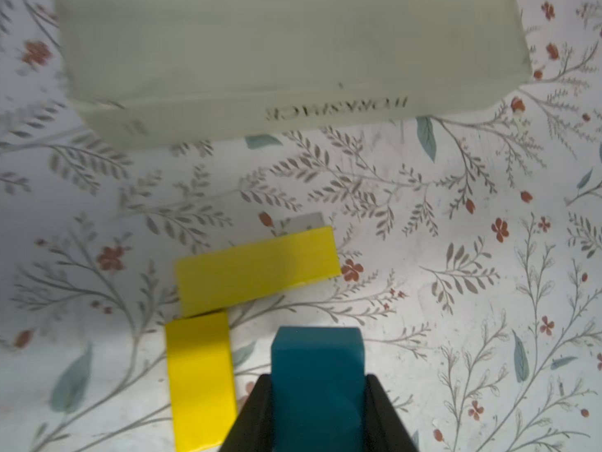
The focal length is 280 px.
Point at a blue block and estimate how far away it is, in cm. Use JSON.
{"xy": [317, 373], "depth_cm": 8.1}
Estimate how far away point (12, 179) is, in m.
0.142
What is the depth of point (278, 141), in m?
0.179
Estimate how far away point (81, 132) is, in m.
0.152
